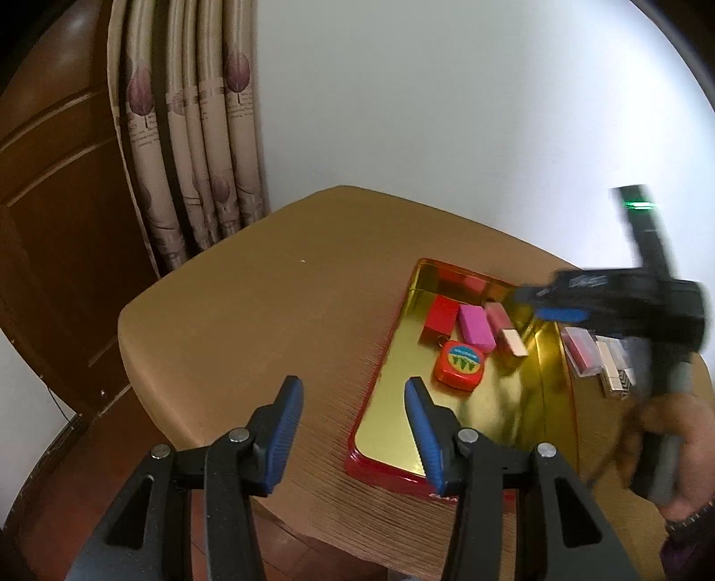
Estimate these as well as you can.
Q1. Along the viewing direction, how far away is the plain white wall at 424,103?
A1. 18.2 in

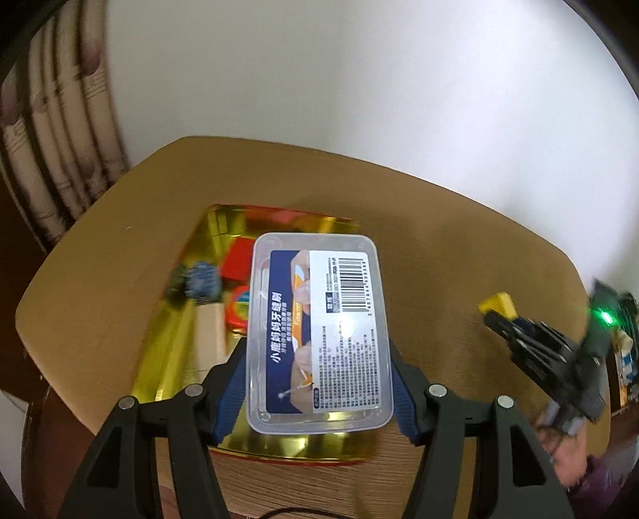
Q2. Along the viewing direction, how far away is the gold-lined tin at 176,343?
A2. 9.3 in

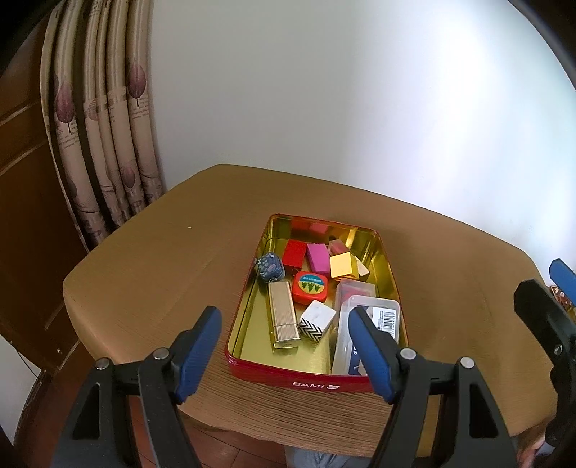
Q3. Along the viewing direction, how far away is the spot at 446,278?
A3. 14.6 in

